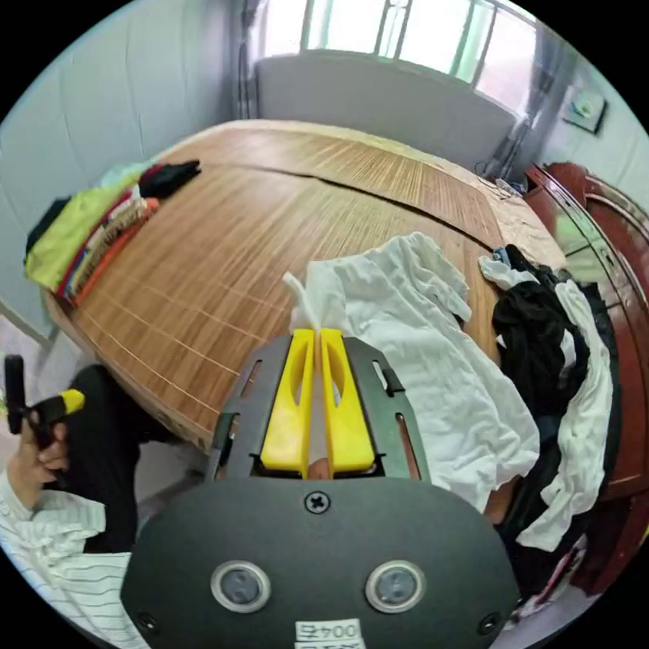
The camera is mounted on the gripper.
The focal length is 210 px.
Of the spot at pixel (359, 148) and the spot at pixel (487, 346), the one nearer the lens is the spot at pixel (487, 346).
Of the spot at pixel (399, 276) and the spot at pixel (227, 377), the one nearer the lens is the spot at pixel (227, 377).
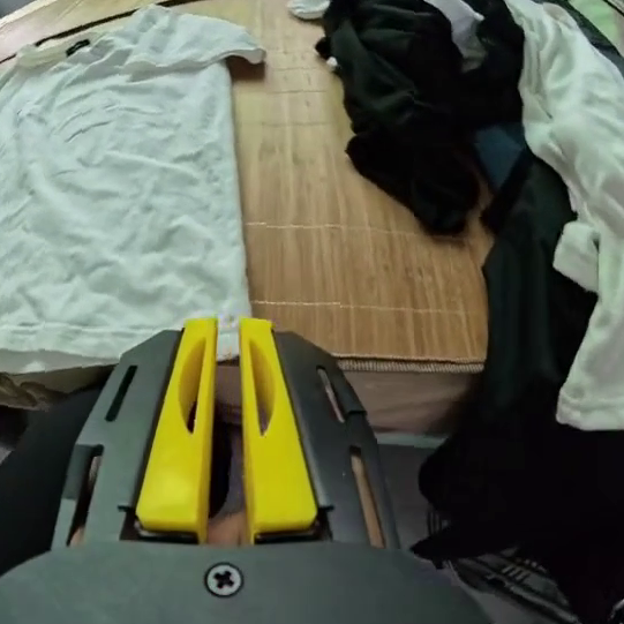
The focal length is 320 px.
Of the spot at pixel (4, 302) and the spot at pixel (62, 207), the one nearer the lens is the spot at pixel (4, 302).
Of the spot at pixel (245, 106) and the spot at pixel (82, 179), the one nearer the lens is the spot at pixel (82, 179).
